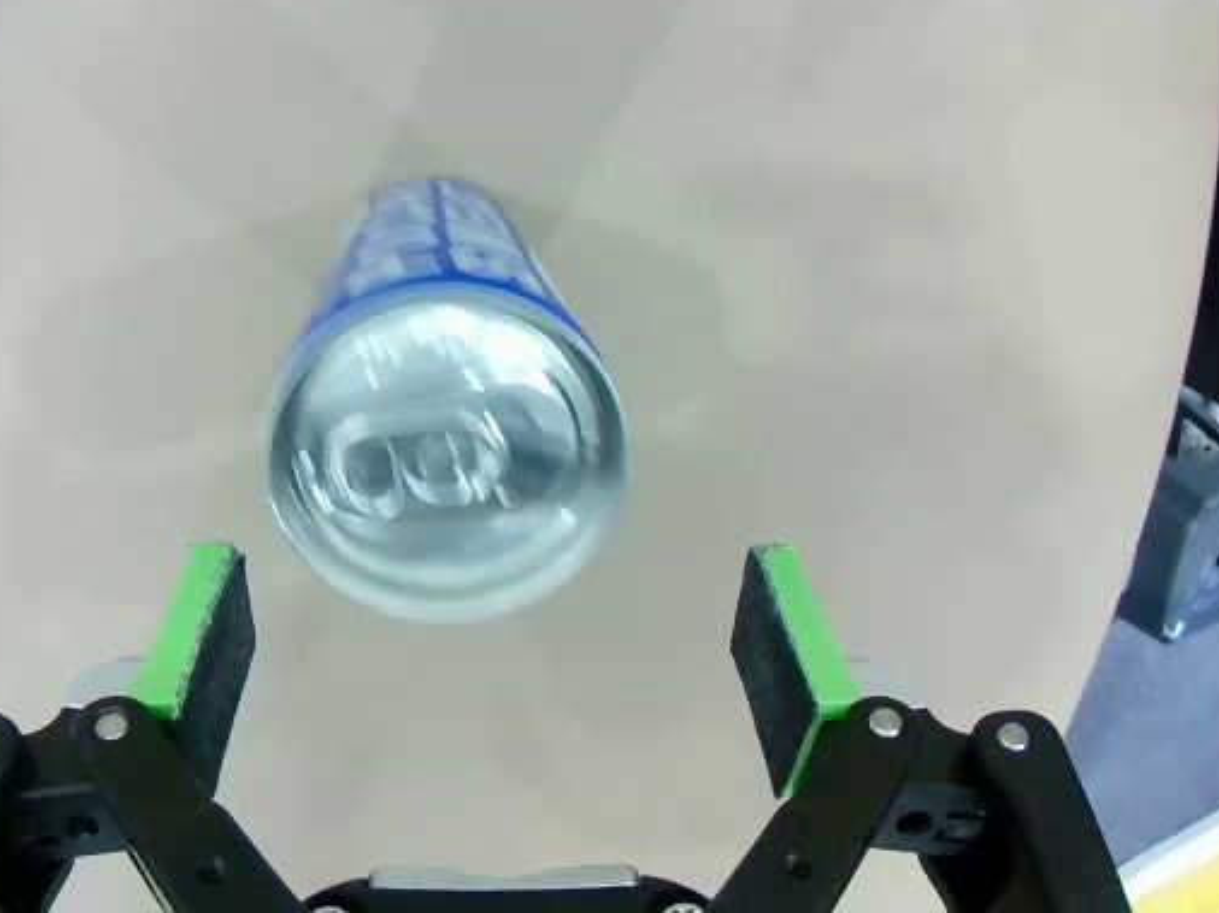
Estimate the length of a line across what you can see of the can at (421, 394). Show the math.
Real span: about 5.1 cm
Edge pixels: (302, 334), (619, 496)
Span in the image = sqrt((619 - 302)^2 + (496 - 334)^2) = 356 px
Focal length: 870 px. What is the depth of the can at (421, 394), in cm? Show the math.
Distance = focal length * real span / span in the image = 870 * 5.1 / 356 = 12.5 cm
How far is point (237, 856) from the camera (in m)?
0.070
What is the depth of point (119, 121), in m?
0.219
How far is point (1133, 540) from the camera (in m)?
0.311
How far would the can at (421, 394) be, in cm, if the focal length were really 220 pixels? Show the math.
Distance = focal length * real span / span in the image = 220 * 5.1 / 356 = 3.2 cm
